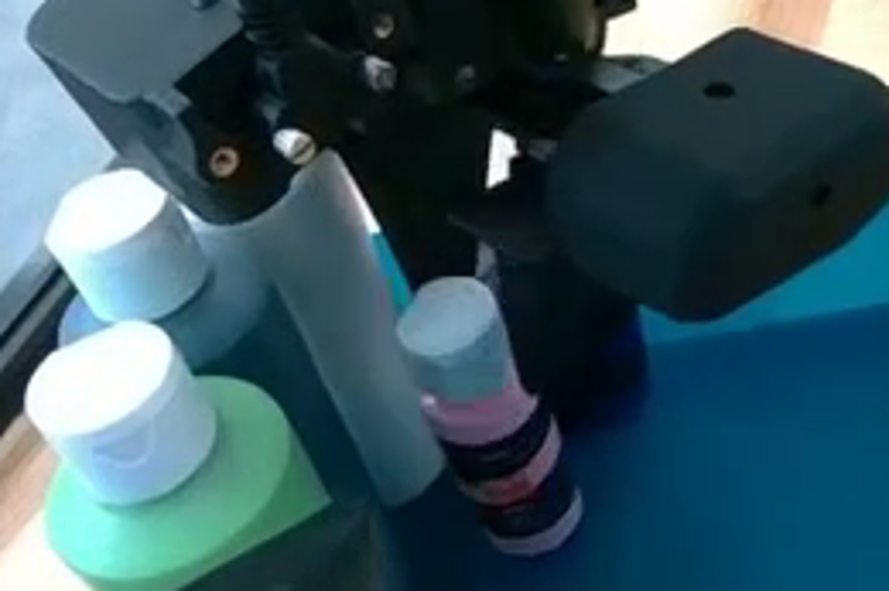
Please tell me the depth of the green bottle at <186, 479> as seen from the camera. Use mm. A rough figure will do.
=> 205 mm from the camera.
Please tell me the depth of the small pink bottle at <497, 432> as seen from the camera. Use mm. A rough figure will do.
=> 306 mm from the camera.
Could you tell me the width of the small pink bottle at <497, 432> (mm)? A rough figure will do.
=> That'd be about 28 mm.
